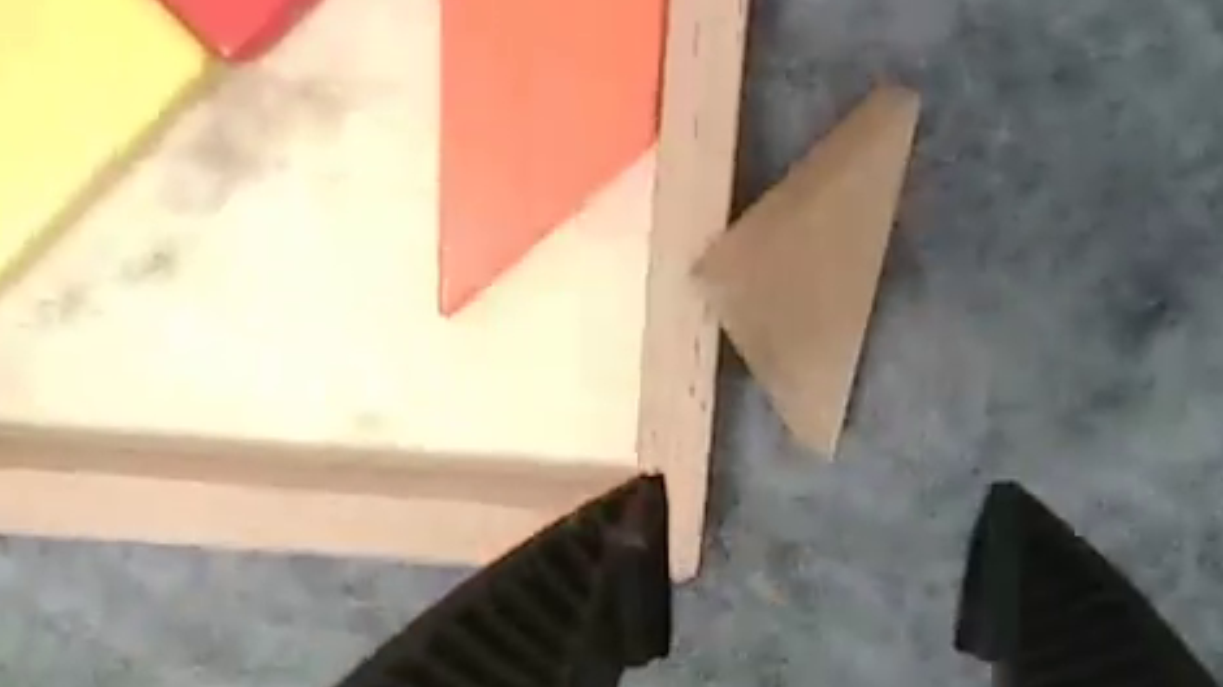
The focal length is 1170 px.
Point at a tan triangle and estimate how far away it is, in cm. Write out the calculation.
Pixel: (815, 261)
Edge pixels: (720, 235), (879, 275)
Apparent size = sqrt((879 - 720)^2 + (275 - 235)^2) = 164 px
True size: about 2.1 cm
Distance = focal length * true size / apparent size = 1170 * 2.1 / 164 = 15.0 cm
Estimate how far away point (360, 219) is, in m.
0.147
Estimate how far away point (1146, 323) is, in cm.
15.4
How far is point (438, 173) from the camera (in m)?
0.145
